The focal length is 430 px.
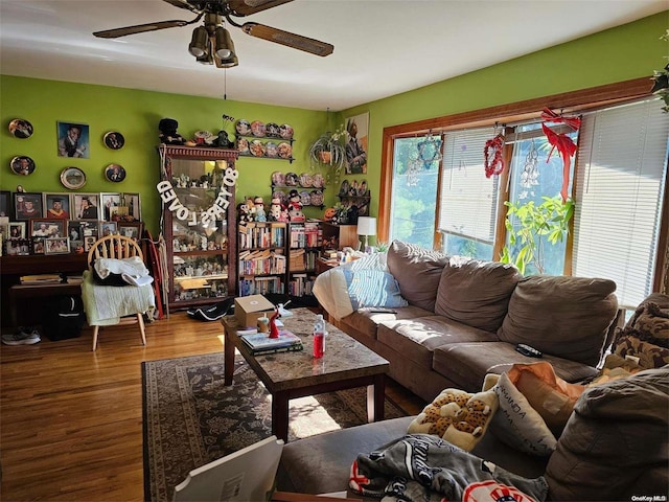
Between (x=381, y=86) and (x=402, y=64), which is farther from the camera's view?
(x=381, y=86)

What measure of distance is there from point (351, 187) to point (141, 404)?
3408 millimetres

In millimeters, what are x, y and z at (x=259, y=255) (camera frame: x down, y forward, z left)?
(56, 5156, 890)

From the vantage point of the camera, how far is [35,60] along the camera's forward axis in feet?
11.5

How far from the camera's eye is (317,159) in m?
5.50

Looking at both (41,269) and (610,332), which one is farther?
(41,269)

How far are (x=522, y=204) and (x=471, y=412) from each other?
7.24 ft

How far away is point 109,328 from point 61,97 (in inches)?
92.2

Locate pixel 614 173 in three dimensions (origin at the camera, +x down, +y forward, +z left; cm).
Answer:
(-48, 268, -173)

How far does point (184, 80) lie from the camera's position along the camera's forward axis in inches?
160

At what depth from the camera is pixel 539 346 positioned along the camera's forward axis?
255 cm

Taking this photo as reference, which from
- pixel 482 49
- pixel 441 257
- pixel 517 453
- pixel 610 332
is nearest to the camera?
pixel 517 453

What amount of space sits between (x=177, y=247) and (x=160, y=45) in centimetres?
226

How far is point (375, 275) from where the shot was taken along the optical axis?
3617 mm

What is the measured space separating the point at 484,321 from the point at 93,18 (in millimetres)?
3106

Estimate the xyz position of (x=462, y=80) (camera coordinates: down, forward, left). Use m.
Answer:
(-1.43, 3.61, -1.07)

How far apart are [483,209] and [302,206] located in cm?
254

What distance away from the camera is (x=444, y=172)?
13.3 feet

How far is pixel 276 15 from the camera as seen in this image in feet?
8.00

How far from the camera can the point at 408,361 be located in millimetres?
2869

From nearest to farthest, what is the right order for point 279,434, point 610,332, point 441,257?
point 279,434 < point 610,332 < point 441,257

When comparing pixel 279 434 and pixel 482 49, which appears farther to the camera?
pixel 482 49

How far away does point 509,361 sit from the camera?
7.71 ft
